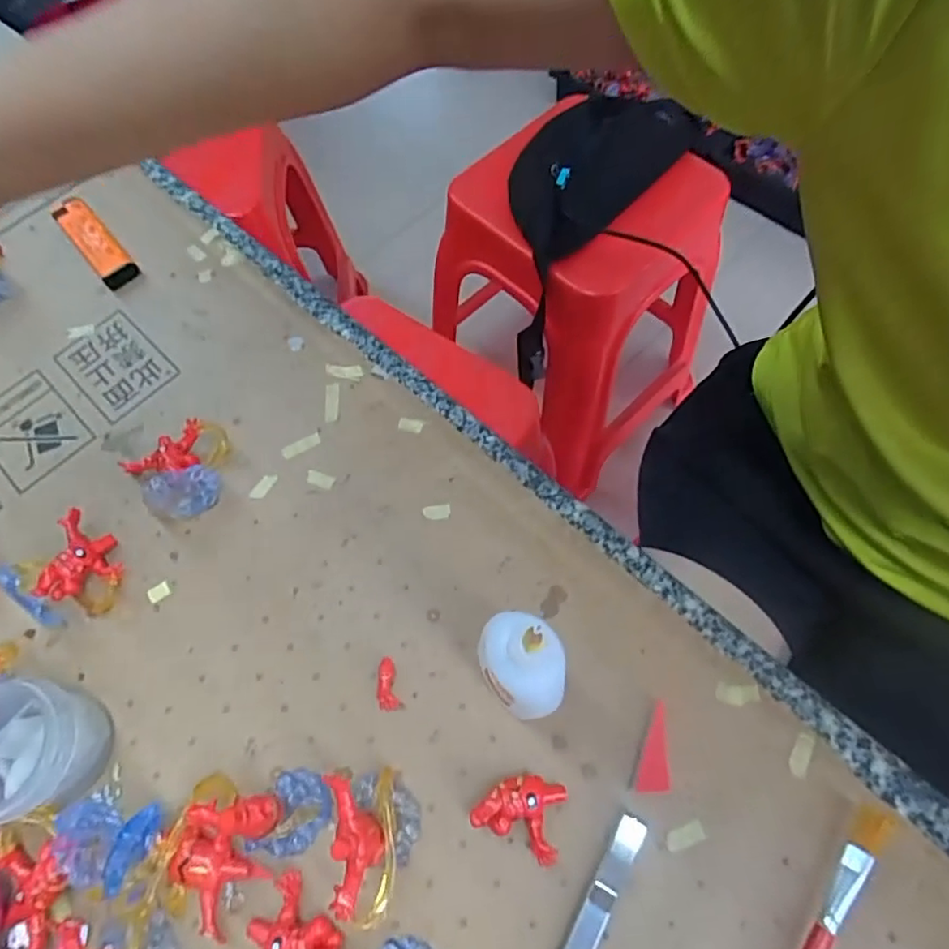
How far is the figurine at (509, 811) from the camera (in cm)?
26.2
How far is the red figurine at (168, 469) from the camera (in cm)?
33.1
